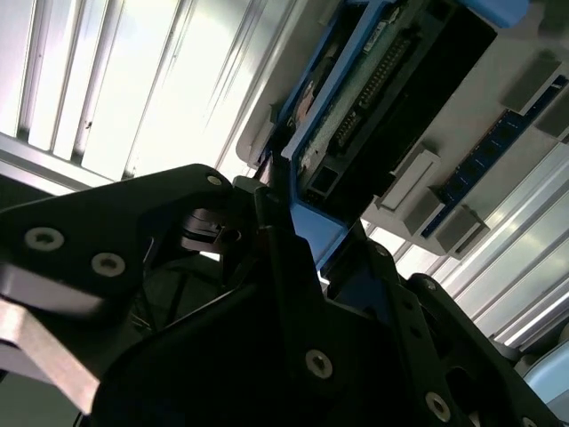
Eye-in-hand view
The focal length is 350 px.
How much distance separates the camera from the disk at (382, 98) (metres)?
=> Roughly 0.112 m.
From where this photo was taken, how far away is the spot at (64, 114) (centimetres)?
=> Roughly 25.6 cm.
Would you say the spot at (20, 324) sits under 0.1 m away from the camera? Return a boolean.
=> True
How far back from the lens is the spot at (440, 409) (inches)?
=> Roughly 2.7 in.
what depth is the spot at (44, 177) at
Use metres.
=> Roughly 0.280 m.
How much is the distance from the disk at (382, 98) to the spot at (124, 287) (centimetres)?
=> Roughly 9.2 cm.
